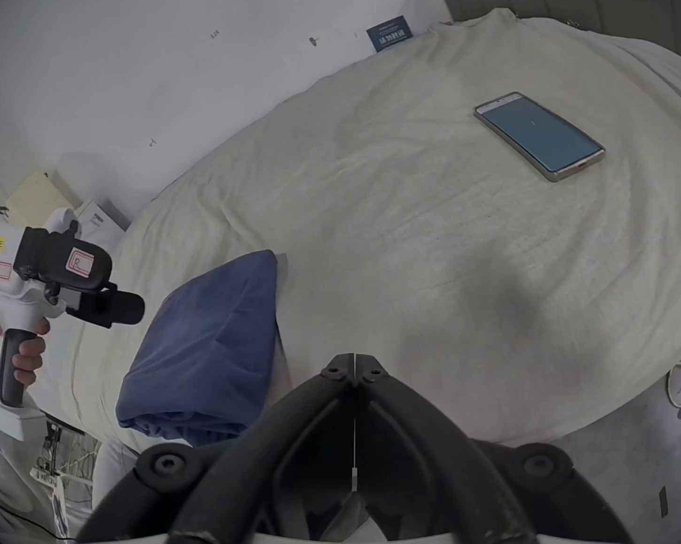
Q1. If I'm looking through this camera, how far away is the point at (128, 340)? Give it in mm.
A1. 398

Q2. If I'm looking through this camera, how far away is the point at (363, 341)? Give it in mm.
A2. 193

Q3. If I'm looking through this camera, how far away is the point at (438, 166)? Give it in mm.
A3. 253

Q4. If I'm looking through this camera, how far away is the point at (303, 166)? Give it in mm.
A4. 403

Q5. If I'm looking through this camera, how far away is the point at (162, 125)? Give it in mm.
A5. 1024

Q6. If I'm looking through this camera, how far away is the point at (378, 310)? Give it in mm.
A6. 201

